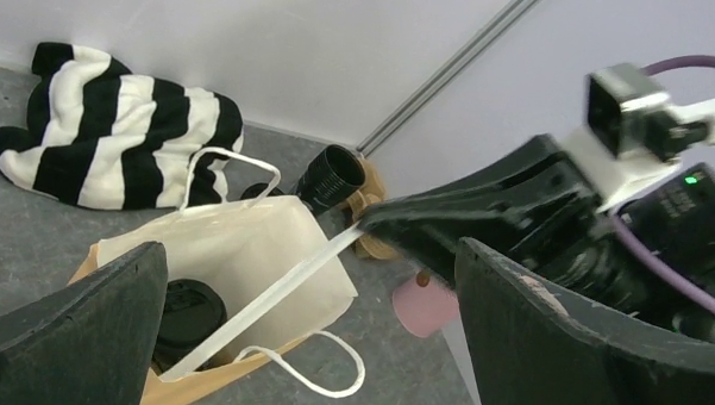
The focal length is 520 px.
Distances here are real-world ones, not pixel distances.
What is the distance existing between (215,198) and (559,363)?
72.2cm

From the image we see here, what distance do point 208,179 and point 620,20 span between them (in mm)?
738

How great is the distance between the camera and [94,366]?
0.317 feet

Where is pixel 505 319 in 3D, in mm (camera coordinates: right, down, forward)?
(31, 25, 113)

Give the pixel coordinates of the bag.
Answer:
(278, 240)

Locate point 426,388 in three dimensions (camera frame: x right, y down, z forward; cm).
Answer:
(11.5, 31.8, 90.1)

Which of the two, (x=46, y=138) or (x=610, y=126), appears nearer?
(x=610, y=126)

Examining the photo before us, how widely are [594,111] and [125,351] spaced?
0.810 ft

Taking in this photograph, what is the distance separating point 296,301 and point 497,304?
0.418m

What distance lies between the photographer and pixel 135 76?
78.9 centimetres

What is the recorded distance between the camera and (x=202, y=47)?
0.830 meters

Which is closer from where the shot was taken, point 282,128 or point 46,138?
point 46,138

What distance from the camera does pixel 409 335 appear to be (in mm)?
953

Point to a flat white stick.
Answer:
[261, 305]

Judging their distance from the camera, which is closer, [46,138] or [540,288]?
[540,288]

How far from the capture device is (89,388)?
95 mm

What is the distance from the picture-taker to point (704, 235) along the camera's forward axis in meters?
0.316

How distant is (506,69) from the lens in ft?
3.402

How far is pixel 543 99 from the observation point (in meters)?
0.979
